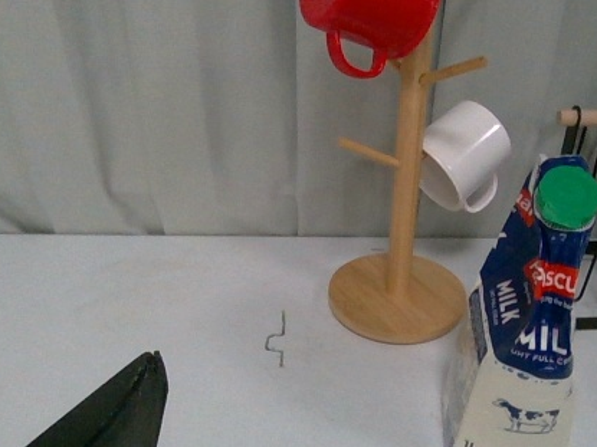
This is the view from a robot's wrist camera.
Is the cup at <468, 143> rightward of where the gripper currently is?
Yep.

sideways move needed to align with the green cap at <566, 191>? Use a full sentence.
Laterally, the green cap at <566, 191> lies away from the gripper tips by 4.0 inches right.

how much further does the gripper need to advance to be level with the cup at <468, 143>
Use a full sentence.
Counting only the direction the gripper points, the cup at <468, 143> is ahead of the jaw tips by 14.0 inches.

Question for the scene: gripper goes 20 inches ahead in its facing direction — is the green cap at <566, 191> still beyond it?
Nope.

